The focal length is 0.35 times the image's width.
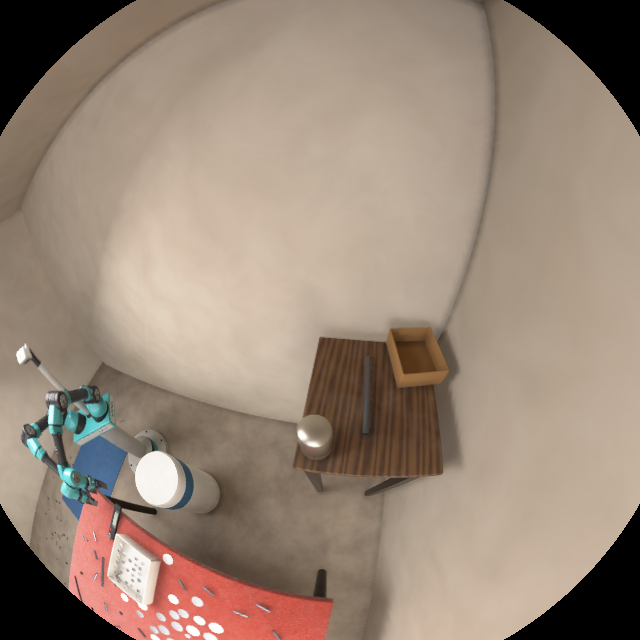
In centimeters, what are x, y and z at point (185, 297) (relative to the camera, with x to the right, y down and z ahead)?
(-69.5, -11.6, 100.2)

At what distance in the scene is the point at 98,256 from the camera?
34.79 inches

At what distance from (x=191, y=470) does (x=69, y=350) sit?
2.73 m

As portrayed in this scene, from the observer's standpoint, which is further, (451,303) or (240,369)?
(240,369)

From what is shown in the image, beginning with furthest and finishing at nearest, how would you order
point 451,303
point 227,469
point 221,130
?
point 227,469 → point 451,303 → point 221,130

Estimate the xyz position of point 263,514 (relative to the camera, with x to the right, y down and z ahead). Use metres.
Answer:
(-0.436, 1.499, 1.213)

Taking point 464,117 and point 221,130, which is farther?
point 221,130

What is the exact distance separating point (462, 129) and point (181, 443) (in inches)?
108.23

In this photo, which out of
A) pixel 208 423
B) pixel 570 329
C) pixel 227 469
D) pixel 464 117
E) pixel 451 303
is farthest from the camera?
pixel 208 423

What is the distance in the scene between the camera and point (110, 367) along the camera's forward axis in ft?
7.28

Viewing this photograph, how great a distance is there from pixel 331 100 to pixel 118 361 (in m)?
3.18

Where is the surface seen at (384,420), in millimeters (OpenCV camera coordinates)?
(203, 316, 632)

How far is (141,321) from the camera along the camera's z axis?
4.042 feet

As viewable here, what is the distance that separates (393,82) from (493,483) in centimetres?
110.8

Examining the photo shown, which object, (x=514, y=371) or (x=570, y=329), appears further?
(x=514, y=371)

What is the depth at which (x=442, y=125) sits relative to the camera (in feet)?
1.29

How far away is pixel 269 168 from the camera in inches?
22.51

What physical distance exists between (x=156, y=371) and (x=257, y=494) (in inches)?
58.48

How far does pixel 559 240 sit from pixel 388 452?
69.2 centimetres

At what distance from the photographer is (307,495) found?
135.1 cm

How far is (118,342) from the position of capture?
5.166ft

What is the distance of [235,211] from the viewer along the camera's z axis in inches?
26.85

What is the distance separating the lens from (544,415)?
0.836ft
